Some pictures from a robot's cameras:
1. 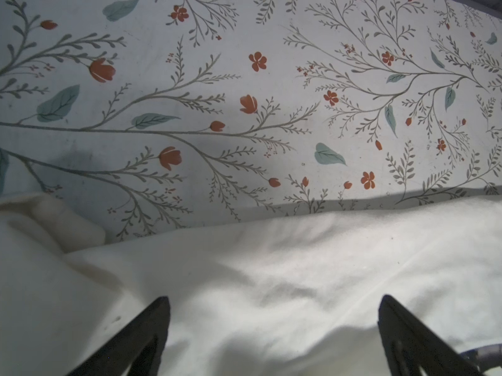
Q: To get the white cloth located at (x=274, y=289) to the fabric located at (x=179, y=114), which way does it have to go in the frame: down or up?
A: up
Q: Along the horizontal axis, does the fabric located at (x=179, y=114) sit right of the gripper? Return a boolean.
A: false
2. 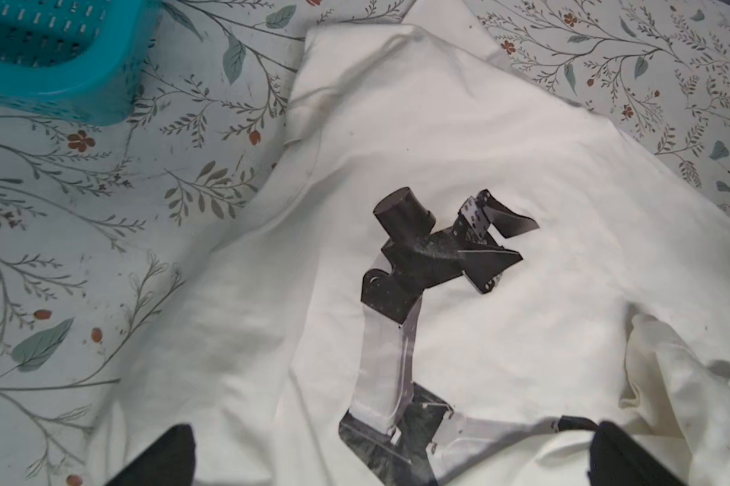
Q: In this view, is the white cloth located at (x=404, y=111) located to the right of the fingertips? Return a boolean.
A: true
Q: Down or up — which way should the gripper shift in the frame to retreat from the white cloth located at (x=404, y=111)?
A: down
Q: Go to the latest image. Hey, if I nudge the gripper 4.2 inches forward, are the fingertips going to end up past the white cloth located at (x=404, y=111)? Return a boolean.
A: false
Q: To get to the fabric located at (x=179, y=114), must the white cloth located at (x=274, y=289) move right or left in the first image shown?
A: left
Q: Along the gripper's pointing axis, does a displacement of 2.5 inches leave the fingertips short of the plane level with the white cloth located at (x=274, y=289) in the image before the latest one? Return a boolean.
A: false
